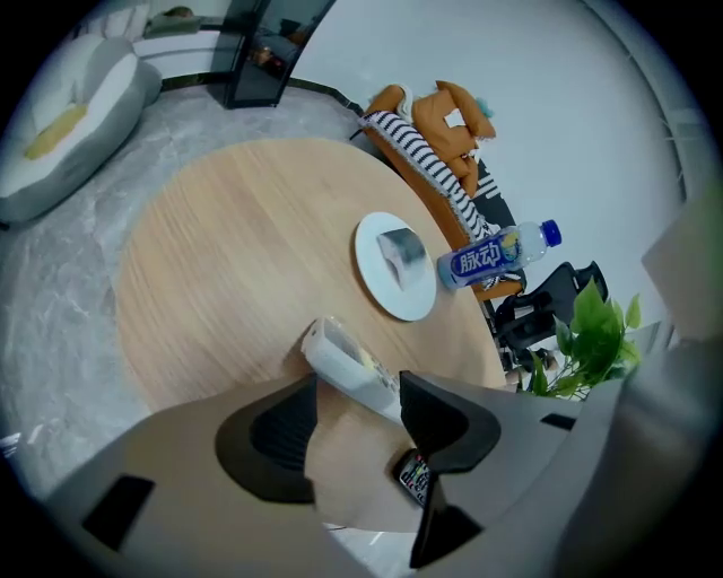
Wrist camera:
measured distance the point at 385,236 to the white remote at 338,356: 15 cm
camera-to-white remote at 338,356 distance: 10 cm
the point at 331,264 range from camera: 16 cm
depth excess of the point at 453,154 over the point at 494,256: 75 cm
